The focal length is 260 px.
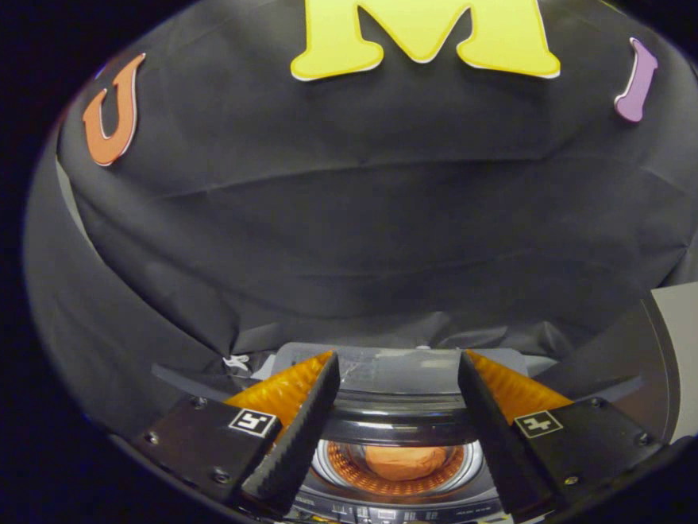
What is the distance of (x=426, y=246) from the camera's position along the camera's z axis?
483mm

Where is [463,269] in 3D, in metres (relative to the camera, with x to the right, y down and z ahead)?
(0.254, 0.019, 0.532)

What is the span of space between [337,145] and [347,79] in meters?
0.115

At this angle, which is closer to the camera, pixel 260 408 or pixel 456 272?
pixel 260 408

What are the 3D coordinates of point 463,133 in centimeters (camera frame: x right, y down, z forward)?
(15.3, -21.2, 29.5)

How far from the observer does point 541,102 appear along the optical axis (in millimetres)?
218

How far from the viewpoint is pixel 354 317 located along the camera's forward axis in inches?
29.13

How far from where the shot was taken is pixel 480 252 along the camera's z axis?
1.588ft

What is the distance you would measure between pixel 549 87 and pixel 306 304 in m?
0.778

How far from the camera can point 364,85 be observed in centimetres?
25.7

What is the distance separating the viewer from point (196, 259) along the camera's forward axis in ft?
1.891

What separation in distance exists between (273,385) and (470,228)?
0.442 meters

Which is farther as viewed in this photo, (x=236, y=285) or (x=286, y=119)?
(x=236, y=285)

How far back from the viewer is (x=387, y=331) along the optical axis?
0.809m

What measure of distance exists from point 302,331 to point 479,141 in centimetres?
80.4

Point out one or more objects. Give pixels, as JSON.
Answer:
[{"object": "washing machine", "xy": [398, 425]}]

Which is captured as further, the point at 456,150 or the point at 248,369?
the point at 248,369

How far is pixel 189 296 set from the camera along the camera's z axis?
2.330 ft
